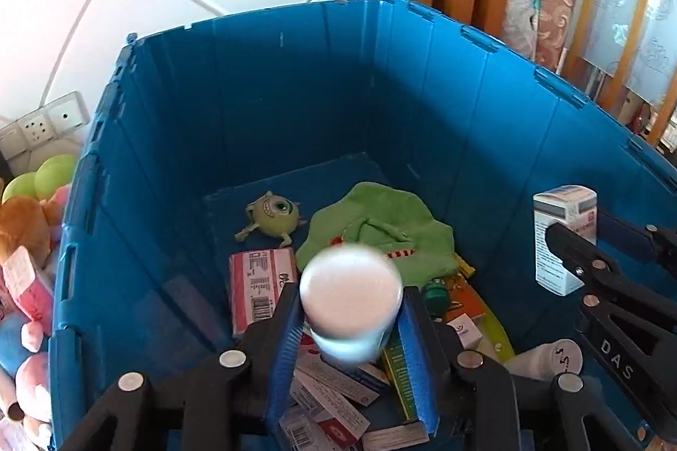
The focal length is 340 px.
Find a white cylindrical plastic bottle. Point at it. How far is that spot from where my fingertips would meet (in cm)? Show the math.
Where the fingertips would meet: at (346, 296), depth: about 13.1 cm
White cylindrical plastic bottle: at (351, 301), depth: about 10.5 cm
Forward = object depth - fingertip depth = 10.5 - 13.1 = -2.6 cm
Right of the fingertips: about 0.2 cm
Down from the fingertips: about -0.5 cm
Distance = sqrt(forward^2 + right^2 + down^2) = sqrt((-2.6)^2 + 0.2^2 + (-0.5)^2) = 2.7 cm
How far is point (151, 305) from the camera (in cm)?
17.7
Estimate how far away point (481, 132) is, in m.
0.372
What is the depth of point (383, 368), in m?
0.338
